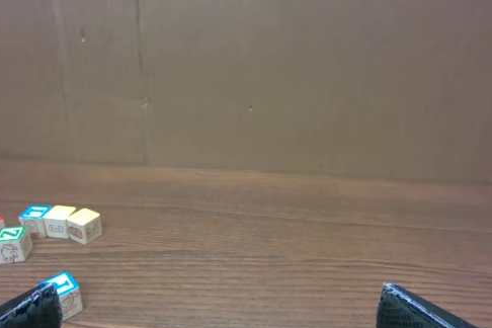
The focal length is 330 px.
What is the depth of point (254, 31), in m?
0.530
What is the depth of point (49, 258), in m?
0.385
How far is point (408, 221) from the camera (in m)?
0.484
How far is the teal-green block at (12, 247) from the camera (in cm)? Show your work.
Actual size ≈ 4.2 cm
Edges: (9, 226), (15, 263)
Size in the image = √((15 - 9)² + (263 - 226)²) = 37 px
Depth = focal length · actual size / size in the image = 330 · 4.2 / 37 = 37.5 cm
